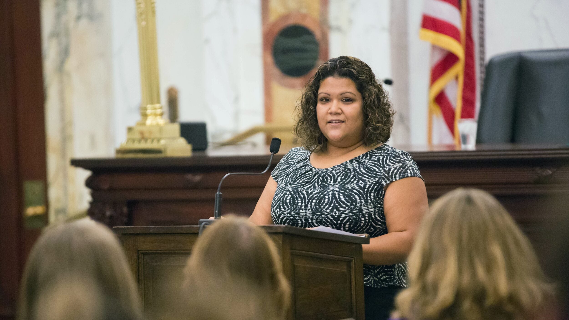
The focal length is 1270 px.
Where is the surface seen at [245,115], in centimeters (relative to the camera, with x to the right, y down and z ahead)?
(-40, -45, 1287)

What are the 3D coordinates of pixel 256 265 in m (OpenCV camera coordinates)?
(-0.05, 0.20, 2.46)

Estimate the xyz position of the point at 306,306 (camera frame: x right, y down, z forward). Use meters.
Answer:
(0.06, 0.43, 3.74)

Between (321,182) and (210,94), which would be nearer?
(321,182)

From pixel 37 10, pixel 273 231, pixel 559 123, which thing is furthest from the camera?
pixel 559 123

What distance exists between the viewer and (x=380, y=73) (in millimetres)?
12531

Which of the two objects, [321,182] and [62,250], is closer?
[62,250]

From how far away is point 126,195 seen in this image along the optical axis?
7117 millimetres

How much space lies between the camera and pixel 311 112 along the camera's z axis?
5.47 meters

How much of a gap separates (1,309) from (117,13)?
6573 mm

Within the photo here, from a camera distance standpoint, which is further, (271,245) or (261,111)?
(261,111)

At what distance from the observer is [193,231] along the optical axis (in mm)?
3865

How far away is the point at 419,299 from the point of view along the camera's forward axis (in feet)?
8.36

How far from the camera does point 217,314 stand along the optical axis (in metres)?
2.22

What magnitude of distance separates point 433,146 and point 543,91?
156 centimetres

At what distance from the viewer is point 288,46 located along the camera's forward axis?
504 inches

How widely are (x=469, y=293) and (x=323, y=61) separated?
10.4 meters

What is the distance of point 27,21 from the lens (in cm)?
711

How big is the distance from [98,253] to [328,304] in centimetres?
174

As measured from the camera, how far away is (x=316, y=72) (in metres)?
5.36

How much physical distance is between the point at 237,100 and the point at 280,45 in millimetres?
709

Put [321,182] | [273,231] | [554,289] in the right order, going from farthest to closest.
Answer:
[321,182], [273,231], [554,289]

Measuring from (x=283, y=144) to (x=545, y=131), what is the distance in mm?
3816
